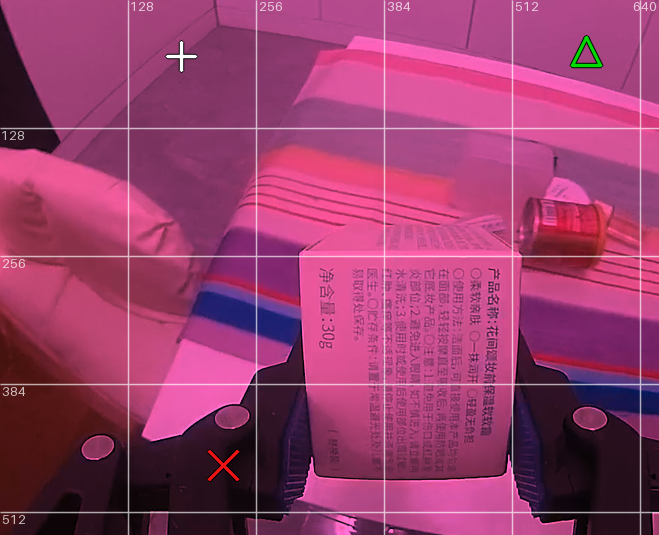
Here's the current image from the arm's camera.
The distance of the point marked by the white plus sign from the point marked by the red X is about 1580 millimeters.
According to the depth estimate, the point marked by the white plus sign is 1389 millimeters from the camera.
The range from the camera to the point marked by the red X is 71 millimeters.
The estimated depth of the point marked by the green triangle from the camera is 1007 millimeters.
